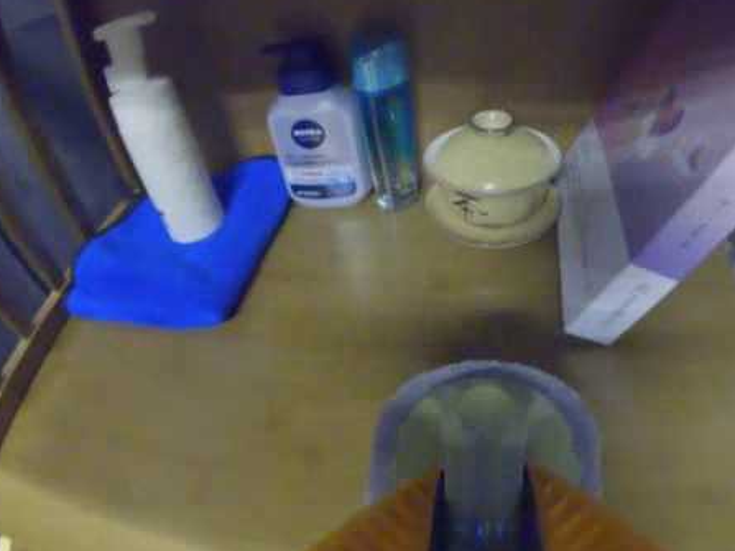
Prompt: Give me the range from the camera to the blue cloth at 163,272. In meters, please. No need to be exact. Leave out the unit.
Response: 0.33

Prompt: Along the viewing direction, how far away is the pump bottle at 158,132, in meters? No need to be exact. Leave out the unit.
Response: 0.31

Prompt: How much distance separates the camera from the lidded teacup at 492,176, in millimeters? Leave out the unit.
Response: 288

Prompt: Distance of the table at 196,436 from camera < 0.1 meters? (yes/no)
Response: no

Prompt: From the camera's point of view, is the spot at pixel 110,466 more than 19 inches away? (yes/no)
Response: no

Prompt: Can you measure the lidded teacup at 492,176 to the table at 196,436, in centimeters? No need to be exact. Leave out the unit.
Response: 23

